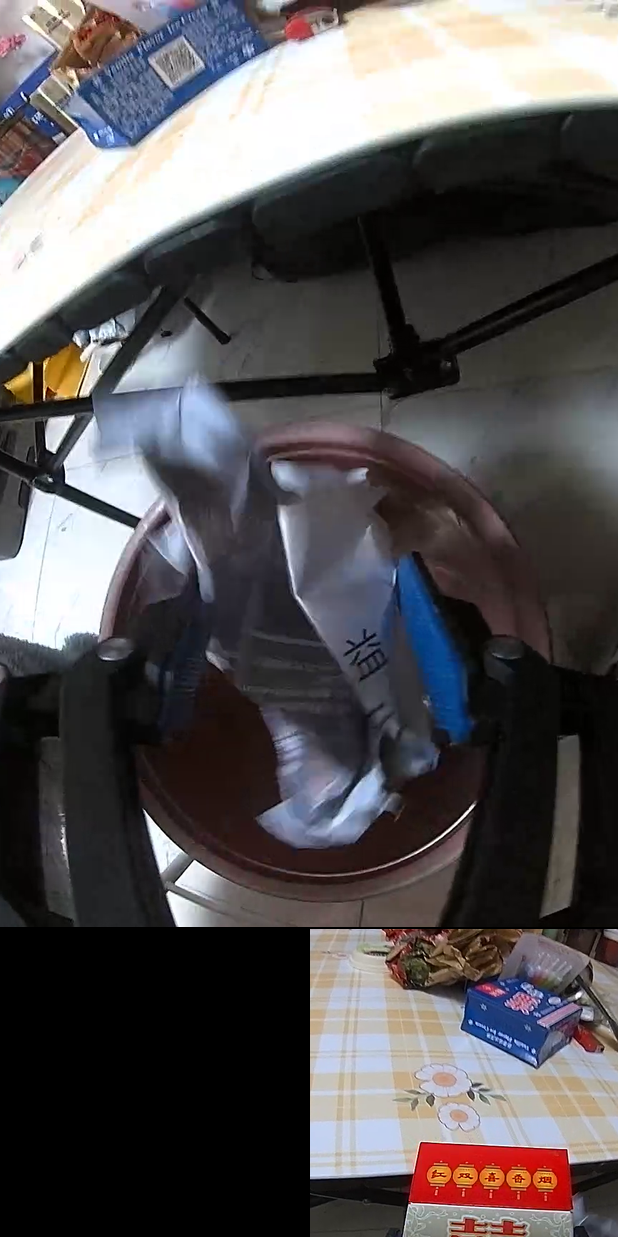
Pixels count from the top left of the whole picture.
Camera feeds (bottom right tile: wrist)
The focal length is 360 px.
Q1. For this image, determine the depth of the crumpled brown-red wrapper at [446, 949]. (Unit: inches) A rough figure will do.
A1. The crumpled brown-red wrapper at [446, 949] sits about 13 inches away.

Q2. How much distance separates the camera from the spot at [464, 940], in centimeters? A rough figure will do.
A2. About 32 centimeters from the camera.

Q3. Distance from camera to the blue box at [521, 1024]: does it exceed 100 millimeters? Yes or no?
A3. yes

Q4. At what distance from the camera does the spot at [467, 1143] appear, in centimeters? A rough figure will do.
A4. The spot at [467, 1143] sits about 21 centimeters away.

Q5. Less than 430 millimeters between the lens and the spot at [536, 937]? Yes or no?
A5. yes

